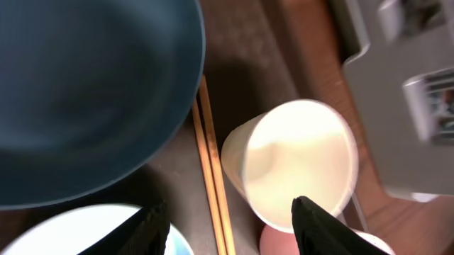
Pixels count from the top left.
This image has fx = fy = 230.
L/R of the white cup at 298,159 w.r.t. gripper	right
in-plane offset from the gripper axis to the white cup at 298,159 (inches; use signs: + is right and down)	(2.2, 1.2)
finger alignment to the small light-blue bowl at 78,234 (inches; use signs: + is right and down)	(-4.0, 2.4)
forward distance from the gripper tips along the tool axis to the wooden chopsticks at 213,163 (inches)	3.7
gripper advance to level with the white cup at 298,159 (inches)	3.2
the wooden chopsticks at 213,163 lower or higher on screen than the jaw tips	higher
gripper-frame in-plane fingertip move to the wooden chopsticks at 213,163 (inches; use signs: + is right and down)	(-0.5, 1.7)
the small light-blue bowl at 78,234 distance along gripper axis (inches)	1.4
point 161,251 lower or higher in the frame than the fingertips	lower
